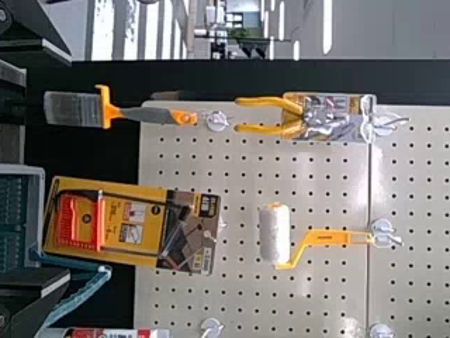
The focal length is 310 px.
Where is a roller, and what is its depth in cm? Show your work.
Position in the image: (273, 213)
Edge pixels: (260, 235), (371, 235)
Apparent span = 371 - 260 = 111 px
Physical span ≈ 16.0 cm
Distance from the camera = focal length * physical span / apparent span = 310 * 16.0 / 111 = 44.7 cm
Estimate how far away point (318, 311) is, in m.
0.513
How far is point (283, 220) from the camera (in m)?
0.415
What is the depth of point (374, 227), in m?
0.511
